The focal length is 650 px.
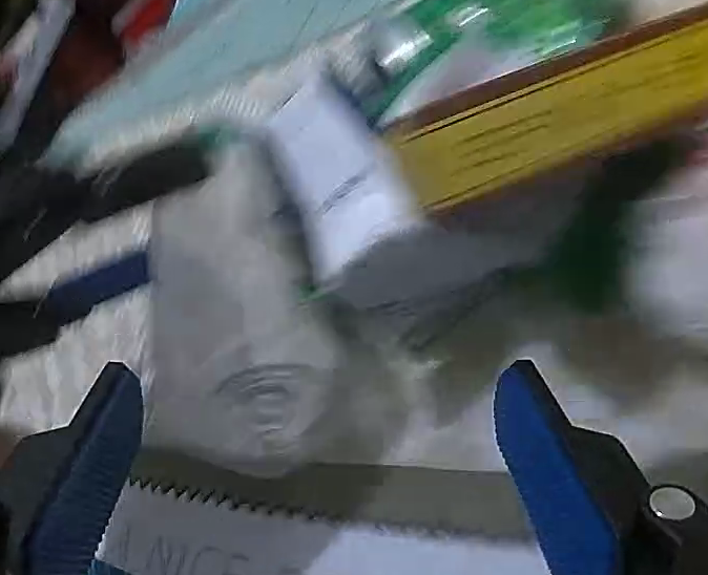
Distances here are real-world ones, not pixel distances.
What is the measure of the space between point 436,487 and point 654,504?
0.11 meters

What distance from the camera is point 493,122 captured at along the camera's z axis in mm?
124

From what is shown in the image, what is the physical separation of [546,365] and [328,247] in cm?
7.1

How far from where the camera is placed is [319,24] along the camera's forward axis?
1.275 ft

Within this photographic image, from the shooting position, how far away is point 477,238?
16.9 centimetres

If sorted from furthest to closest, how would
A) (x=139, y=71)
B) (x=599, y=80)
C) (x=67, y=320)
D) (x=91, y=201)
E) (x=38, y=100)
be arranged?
1. (x=38, y=100)
2. (x=139, y=71)
3. (x=67, y=320)
4. (x=91, y=201)
5. (x=599, y=80)

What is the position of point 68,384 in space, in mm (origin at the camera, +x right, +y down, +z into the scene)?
(-177, 64, 375)

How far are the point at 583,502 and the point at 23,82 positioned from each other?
5.656 ft

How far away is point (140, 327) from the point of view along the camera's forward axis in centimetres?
34.7

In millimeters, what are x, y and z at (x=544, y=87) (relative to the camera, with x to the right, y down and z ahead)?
(39, -40, 122)

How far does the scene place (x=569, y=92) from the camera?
0.12m

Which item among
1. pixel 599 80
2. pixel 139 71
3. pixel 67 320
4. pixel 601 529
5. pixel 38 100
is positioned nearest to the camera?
pixel 601 529

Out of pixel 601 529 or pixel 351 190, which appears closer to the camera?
pixel 601 529

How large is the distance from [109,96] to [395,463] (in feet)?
1.81

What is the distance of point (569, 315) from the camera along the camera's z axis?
0.17m

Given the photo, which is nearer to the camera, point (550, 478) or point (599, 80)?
point (550, 478)

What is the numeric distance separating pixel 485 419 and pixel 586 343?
0.04 m

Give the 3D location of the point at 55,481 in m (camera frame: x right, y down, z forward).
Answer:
(-0.041, 0.028, 0.080)

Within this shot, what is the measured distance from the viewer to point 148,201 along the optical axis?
0.19m

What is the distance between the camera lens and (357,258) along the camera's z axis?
174 millimetres

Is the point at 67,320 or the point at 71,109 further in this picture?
the point at 71,109

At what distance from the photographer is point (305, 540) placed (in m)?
0.20
